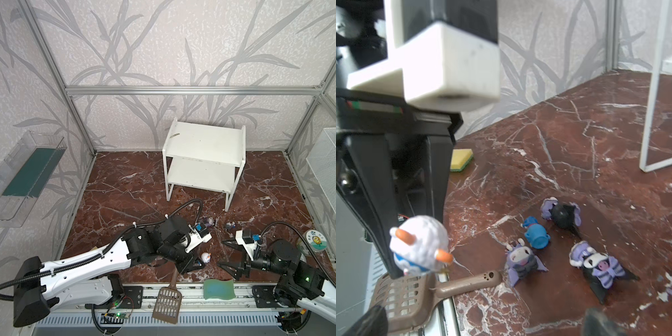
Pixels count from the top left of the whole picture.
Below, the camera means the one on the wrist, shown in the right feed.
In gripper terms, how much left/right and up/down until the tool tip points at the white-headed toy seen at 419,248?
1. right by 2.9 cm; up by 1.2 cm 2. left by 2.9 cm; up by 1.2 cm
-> 2
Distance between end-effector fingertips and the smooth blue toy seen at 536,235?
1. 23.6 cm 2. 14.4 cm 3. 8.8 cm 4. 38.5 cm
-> 1
